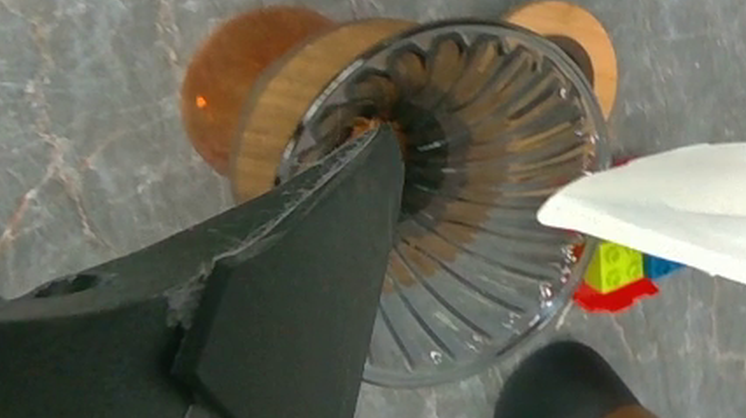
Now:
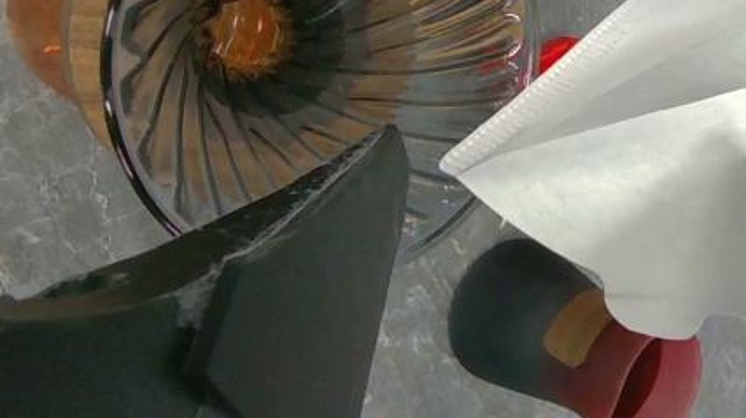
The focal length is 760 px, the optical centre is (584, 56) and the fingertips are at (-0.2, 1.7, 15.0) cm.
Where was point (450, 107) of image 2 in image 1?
[519, 240]
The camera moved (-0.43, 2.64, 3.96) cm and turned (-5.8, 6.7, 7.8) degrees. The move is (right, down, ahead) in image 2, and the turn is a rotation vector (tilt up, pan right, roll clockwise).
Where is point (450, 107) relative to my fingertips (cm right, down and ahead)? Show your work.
In image 1: (519, 240)
Lens distortion: small
With the camera's turn undone = (519, 240) rotated by (5.8, -6.7, -7.8) degrees = (451, 176)
Parallax in y = 176 - 107 = 69 px
Pixels from centre = 176 - 56 = 120 px
Depth = (focal length * move down - pixels from centre * move ahead) / parallax = (760 * 2.64 - 120 * 3.96) / 69 = (2006.4 - 475.2) / 69 = 1531.2 / 69 = 22.2 cm
Right of the camera = (x - centre x) * depth / focal length = (450 - 584) * 22.2 / 760 = -3.9 cm
Down from the camera = (y - centre y) * depth / focal length = (107 - 56) * 22.2 / 760 = 1.5 cm
Offset = (right, down, depth) - fingertips = (-3.9, 1.5, 22.2) - (-0.2, 1.7, 15.0) = (-3.7, -0.2, 7.2) cm
Is that point where the fingertips would close? no
